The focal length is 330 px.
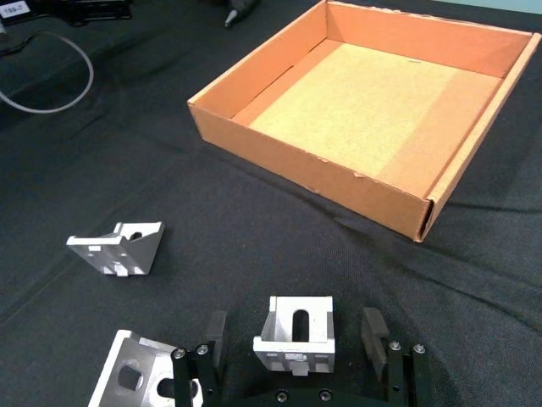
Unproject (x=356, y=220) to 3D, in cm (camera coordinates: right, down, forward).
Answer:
(5.8, 1.1, 22.4)

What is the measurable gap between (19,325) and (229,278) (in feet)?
0.456

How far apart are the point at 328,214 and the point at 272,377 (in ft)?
0.357

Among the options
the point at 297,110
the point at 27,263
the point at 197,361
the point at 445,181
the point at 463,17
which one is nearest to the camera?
the point at 197,361

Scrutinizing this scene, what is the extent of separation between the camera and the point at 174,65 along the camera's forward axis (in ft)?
1.274

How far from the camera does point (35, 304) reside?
0.220 metres

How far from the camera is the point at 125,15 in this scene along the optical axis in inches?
11.67

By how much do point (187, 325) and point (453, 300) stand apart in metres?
0.153

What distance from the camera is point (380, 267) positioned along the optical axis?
20.2cm

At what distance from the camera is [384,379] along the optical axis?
12.6 centimetres

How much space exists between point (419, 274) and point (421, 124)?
0.441 feet

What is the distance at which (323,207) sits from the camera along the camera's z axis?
234mm

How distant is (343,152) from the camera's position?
26.3 cm

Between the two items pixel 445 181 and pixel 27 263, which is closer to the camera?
pixel 445 181

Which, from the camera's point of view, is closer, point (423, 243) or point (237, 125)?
point (423, 243)

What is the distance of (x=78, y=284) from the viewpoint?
225 mm

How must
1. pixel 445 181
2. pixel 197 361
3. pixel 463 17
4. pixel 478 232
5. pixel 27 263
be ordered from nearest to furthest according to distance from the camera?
pixel 197 361, pixel 445 181, pixel 478 232, pixel 27 263, pixel 463 17

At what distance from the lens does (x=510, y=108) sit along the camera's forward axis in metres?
0.269

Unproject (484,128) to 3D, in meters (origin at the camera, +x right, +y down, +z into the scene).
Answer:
(0.132, -0.047, 0.204)

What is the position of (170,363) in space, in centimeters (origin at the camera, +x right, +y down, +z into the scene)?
(-5.3, 8.5, 17.7)

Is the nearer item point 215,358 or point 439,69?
point 215,358

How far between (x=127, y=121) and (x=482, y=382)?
1.129ft

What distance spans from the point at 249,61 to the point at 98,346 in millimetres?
251
